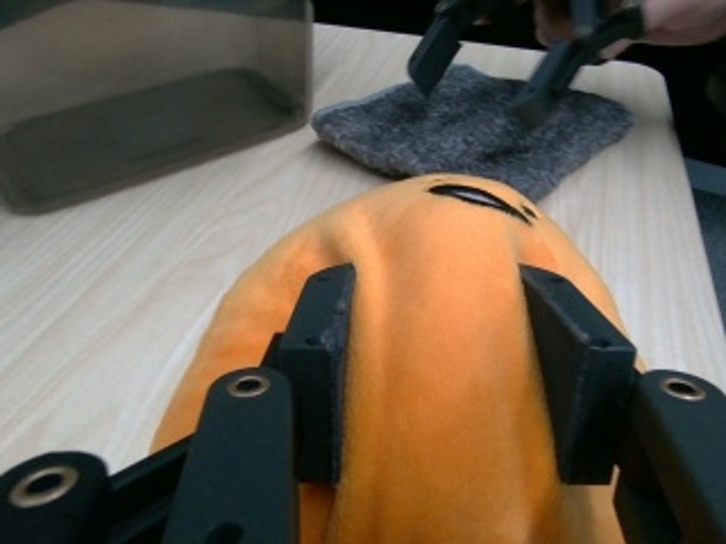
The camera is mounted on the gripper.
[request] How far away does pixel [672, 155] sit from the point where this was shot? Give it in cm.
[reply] 30.9 centimeters
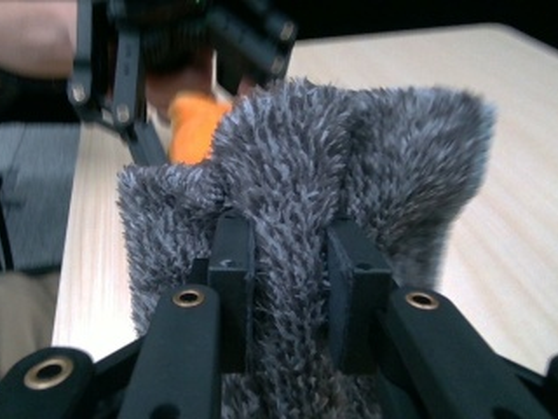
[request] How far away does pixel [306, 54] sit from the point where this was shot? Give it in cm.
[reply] 50.4 centimeters
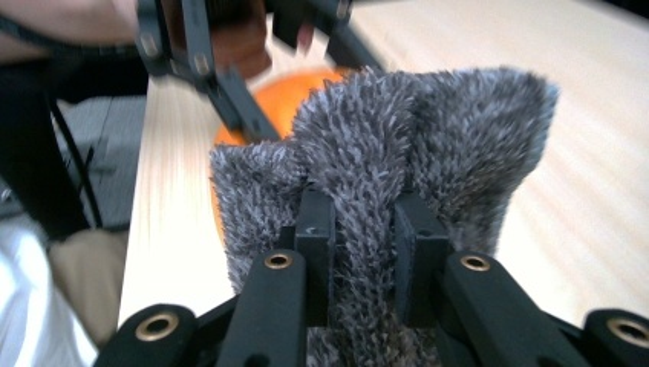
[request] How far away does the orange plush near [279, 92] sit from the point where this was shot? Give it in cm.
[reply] 13.8 centimeters
